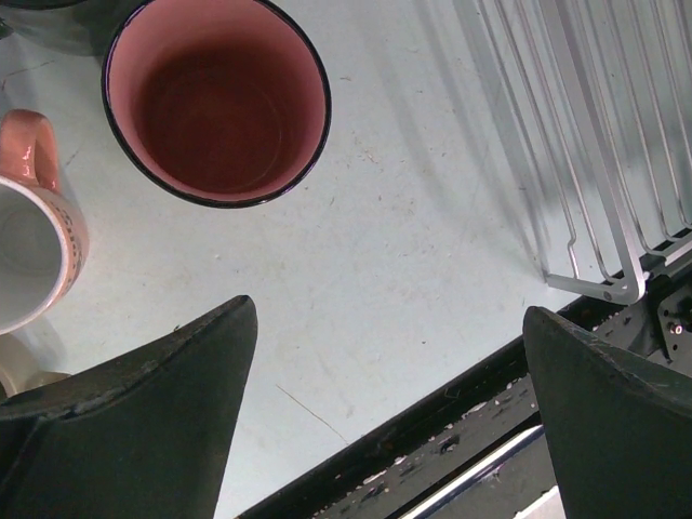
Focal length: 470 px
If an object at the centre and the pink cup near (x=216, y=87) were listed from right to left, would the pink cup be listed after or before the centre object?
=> after
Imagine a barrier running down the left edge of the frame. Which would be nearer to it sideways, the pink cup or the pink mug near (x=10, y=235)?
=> the pink mug
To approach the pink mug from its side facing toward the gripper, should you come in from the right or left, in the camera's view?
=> right
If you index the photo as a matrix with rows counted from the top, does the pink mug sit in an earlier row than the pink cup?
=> no
